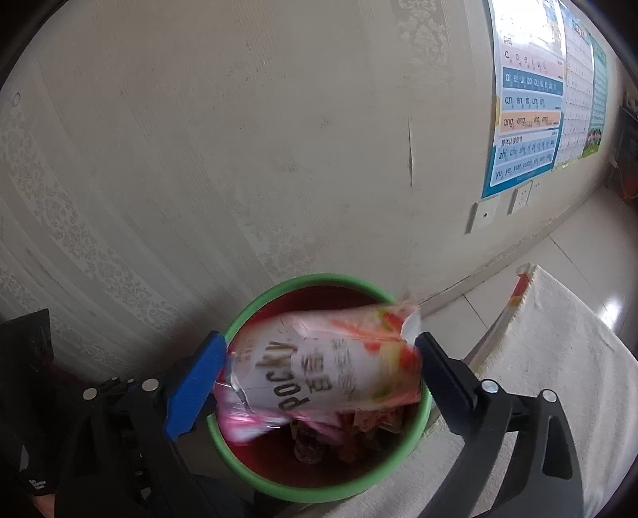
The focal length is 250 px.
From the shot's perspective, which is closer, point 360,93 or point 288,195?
point 360,93

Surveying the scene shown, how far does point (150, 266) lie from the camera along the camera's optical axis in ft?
0.97

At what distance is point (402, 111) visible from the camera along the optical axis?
25.5 cm

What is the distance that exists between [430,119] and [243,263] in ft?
1.13

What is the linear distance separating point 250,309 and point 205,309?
0.15 meters

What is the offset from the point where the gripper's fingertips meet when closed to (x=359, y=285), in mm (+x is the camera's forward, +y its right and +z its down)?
(138, 44, -18)

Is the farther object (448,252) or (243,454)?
(448,252)

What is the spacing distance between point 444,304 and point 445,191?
0.45 metres

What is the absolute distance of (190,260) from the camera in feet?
1.04

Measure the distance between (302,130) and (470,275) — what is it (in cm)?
66.8

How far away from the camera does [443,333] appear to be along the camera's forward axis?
0.67 m

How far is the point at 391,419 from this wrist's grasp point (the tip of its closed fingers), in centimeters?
19.5

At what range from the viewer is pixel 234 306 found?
41.2cm

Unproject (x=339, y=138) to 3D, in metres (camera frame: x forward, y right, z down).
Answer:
(0.263, 0.026, -0.156)

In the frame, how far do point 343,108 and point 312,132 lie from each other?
0.05m

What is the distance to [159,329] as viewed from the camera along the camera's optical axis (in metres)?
0.39

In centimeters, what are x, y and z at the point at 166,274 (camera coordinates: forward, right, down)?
(31.7, -22.6, 0.9)

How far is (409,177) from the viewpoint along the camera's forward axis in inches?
13.21

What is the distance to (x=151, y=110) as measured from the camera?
165 millimetres

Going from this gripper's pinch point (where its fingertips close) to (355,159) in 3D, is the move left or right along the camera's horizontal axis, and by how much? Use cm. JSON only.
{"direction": "right", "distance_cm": 4.7}

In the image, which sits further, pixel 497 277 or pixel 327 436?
pixel 497 277

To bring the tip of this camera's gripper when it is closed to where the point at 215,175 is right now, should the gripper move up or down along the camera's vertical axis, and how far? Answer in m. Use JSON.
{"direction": "up", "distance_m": 0.142}

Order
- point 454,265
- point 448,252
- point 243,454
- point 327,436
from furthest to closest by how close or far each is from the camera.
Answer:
point 454,265 → point 448,252 → point 327,436 → point 243,454

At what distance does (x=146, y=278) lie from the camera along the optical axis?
0.31 m

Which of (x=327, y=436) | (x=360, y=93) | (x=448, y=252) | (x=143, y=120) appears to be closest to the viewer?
(x=143, y=120)

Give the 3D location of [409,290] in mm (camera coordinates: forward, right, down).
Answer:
(579, 227, 55)

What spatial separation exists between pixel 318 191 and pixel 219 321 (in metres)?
0.30
